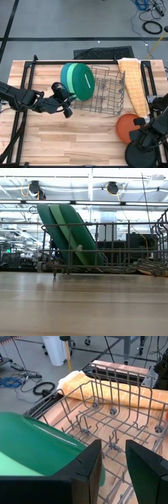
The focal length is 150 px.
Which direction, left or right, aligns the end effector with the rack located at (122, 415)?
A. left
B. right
B. right
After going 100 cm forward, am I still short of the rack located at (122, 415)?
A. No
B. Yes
A. No
